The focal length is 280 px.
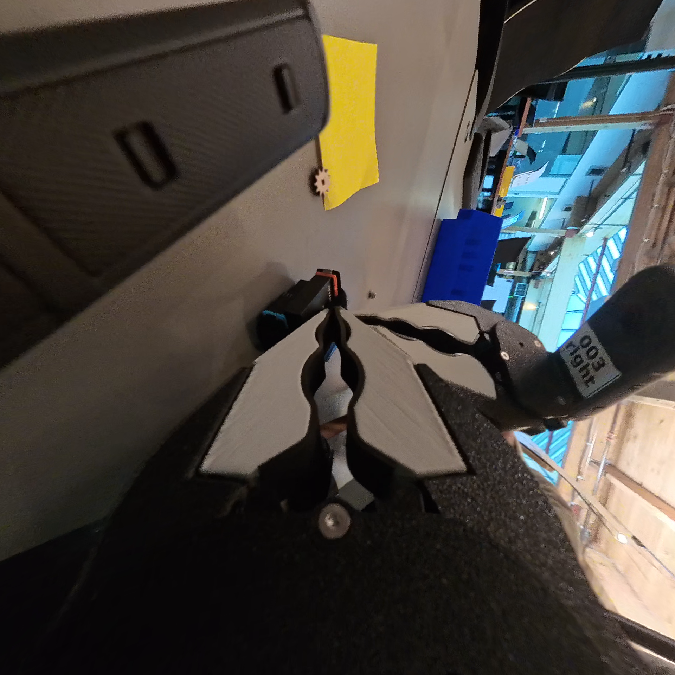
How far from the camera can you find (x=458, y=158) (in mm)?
531

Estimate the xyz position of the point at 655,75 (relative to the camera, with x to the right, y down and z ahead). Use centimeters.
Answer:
(468.1, -385.9, 416.4)

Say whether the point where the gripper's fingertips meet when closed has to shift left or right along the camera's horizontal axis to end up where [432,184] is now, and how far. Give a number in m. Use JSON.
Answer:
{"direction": "right", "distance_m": 0.137}

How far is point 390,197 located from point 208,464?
27.3 centimetres

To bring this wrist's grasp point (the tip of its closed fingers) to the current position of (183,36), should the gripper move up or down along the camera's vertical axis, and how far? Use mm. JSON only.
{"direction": "up", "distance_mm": 22}

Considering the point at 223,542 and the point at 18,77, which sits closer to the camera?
the point at 18,77

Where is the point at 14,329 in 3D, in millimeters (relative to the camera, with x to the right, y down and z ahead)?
(-31, -1, 27)

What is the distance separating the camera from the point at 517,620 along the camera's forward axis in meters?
0.041

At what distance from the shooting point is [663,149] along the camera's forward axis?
4.106m

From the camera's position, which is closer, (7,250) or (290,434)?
(7,250)

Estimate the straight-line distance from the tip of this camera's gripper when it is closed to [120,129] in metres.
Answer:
0.125

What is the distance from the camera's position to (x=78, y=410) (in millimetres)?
85

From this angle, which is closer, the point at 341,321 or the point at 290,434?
the point at 290,434

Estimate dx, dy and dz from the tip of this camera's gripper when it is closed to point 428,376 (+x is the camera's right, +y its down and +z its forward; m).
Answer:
(0.029, 0.027, -0.062)

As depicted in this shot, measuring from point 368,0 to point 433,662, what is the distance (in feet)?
0.878

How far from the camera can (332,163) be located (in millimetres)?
170

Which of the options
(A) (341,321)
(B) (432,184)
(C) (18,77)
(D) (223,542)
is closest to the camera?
(C) (18,77)

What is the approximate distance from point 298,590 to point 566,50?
1.312 m

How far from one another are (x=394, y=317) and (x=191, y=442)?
12.7 cm

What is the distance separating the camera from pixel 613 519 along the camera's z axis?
3.698 meters

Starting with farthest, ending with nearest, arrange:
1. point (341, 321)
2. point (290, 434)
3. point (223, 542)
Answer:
point (341, 321) > point (290, 434) > point (223, 542)

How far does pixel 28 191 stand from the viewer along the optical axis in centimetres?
2.5

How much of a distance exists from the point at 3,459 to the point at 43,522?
0.026m

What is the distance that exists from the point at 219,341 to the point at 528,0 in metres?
1.048

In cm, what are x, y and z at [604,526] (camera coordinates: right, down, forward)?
(388.1, 274.5, 412.2)

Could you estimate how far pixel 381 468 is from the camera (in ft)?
0.226

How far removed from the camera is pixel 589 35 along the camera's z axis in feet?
2.545
